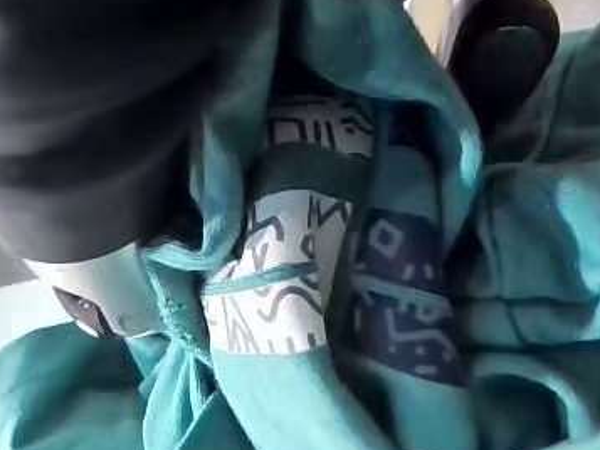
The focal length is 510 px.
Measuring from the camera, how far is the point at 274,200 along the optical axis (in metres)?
0.066

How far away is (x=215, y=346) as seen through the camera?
2.82 inches

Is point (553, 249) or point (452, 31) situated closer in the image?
point (553, 249)

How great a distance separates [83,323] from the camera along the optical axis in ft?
0.274

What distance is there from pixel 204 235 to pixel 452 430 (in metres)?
0.042

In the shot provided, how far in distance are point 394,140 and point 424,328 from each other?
0.026 m

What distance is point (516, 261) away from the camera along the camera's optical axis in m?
0.075

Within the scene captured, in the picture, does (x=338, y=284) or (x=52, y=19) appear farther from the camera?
(x=338, y=284)

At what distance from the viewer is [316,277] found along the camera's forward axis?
6.6cm

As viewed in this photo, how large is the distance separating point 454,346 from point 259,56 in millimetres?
47

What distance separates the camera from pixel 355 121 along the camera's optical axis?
0.070 meters

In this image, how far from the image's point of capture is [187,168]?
0.212 ft

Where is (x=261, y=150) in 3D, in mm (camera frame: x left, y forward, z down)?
(5, 67, -10)

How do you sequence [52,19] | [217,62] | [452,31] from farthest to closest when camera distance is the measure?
1. [452,31]
2. [217,62]
3. [52,19]

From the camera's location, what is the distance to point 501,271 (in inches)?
2.97

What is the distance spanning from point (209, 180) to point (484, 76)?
6.6 centimetres

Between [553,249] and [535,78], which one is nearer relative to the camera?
[553,249]

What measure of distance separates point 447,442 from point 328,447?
0.054 feet

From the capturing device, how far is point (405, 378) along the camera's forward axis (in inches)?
2.74

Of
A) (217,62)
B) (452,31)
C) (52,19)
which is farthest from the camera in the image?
(452,31)

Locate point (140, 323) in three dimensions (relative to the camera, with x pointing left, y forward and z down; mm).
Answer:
(25, 79, 15)

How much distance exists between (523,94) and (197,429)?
92 mm

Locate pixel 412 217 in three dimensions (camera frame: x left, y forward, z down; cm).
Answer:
(-1.6, 7.1, -0.1)
